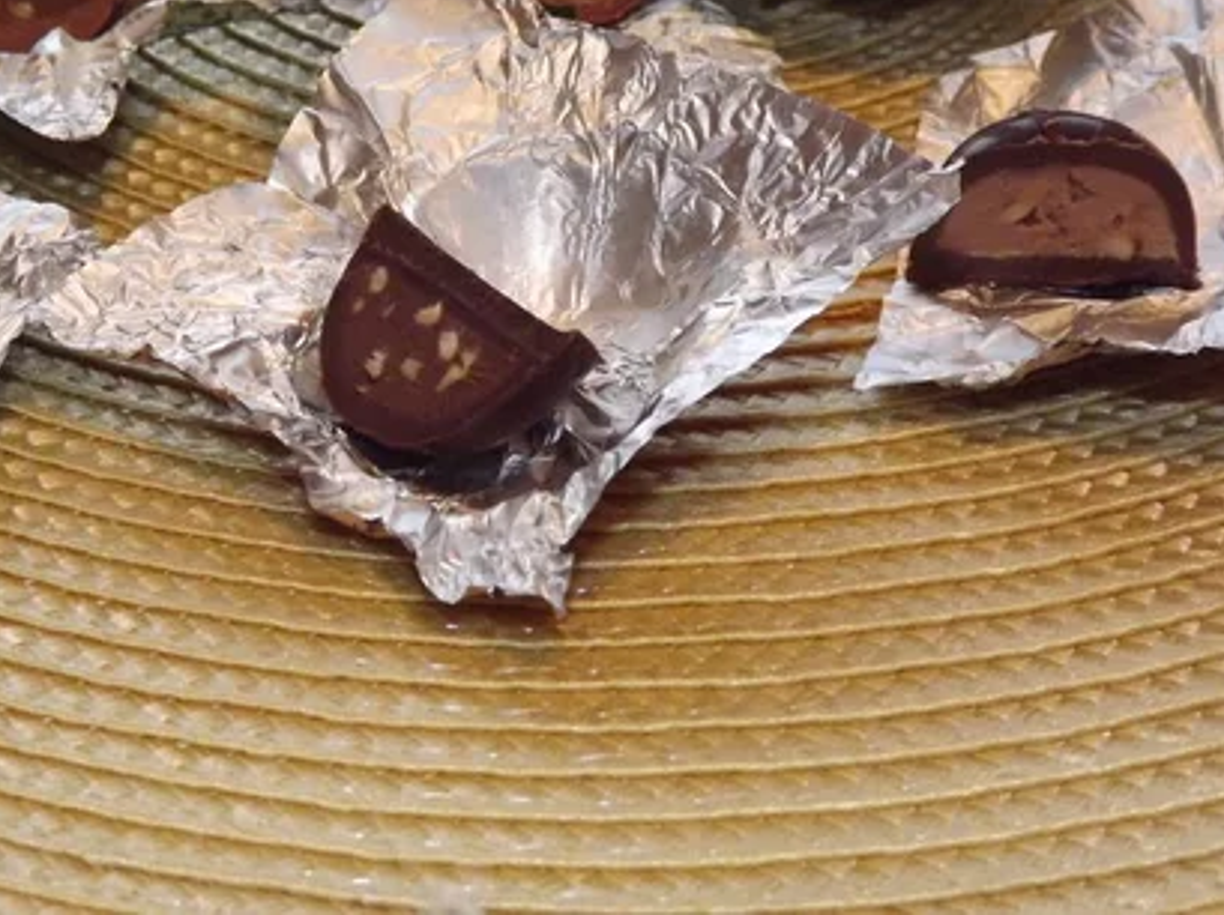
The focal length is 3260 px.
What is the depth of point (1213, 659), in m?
0.314
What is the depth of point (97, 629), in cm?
31.5
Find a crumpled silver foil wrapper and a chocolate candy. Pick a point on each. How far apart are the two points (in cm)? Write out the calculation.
Crumpled silver foil wrapper: pixel (534, 219), depth ≈ 34.9 cm
Chocolate candy: pixel (1063, 213), depth ≈ 34.4 cm
Difference across the image ≈ 5.6 cm
Depth difference = 34.9 - 34.4 = 0.5 cm
Distance = sqrt(difference across the image^2 + depth difference^2) = sqrt(5.6^2 + 0.5^2) = 5.6 cm
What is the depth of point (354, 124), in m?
0.358
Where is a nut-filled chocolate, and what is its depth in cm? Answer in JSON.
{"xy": [438, 351], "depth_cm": 32.2}
